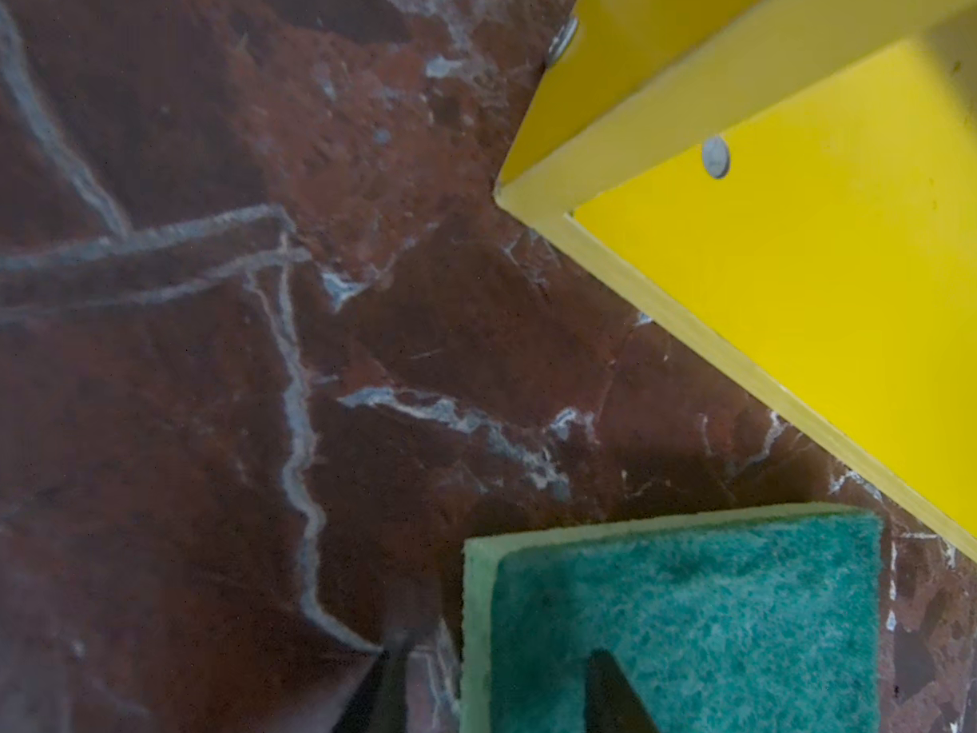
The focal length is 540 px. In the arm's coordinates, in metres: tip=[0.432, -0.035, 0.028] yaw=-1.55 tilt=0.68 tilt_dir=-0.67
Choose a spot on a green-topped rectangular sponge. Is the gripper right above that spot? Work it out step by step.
Green-topped rectangular sponge: at (744, 619)
Where the gripper would land: (490, 686)
Gap right in the image ≈ 0.065 m
Gap up in the image ≈ 0.000 m
Image right, in the arm's axes = (cos(yaw), sin(yaw)) = (cos(-1.55), sin(-1.55)) = (0.021, -1.000)
Image up, in the arm's axes = (-sin(yaw), cos(yaw)) = (1.000, 0.021)
Move = gap right × image right + gap up × image up = 0.065 × (0.021, -1.000) + 0.000 × (1.000, 0.021) = (0.001, -0.065) m
Target = tip + move = (0.432, -0.035) + (0.001, -0.065) = (0.433, -0.100) m
Length of the move = √(0.001² + (-0.065)²) = 0.065 m
Lined up (within 0.02 m)? 0.065 ≥ 0.02, so no
